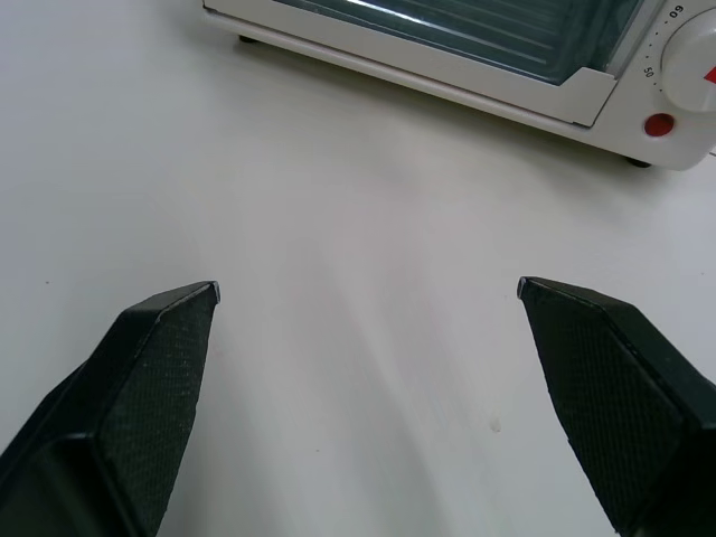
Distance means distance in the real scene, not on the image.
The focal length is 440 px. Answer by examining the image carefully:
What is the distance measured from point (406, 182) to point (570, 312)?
17.4cm

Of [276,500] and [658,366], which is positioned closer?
[658,366]

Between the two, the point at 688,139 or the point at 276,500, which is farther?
the point at 688,139

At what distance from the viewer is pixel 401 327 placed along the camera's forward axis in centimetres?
19.2

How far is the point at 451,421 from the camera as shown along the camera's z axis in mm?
169

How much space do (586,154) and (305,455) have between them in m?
0.232

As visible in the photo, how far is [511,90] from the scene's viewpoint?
232 millimetres

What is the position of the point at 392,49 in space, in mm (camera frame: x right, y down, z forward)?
(24, -117, 238)

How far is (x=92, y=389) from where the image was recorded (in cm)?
6.0

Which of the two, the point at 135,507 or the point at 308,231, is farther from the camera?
the point at 308,231

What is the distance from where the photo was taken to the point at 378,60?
24.4 cm

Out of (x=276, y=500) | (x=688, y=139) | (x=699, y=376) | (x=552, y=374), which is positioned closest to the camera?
(x=699, y=376)

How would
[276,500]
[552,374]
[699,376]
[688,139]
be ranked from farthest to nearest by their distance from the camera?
1. [688,139]
2. [276,500]
3. [552,374]
4. [699,376]

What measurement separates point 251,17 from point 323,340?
0.191m

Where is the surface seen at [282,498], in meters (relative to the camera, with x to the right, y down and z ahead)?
(-0.023, 0.081, 0.152)

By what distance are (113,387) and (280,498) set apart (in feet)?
0.368

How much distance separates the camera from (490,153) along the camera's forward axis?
10.27 inches

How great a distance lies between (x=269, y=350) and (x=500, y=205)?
146 millimetres

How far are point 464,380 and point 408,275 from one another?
0.182 feet

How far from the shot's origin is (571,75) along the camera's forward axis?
0.729 feet

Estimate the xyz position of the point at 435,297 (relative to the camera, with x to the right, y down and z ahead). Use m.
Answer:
(0.040, 0.014, 0.201)

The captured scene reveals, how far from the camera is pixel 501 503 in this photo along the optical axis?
0.150 m

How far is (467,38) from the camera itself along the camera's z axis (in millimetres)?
259
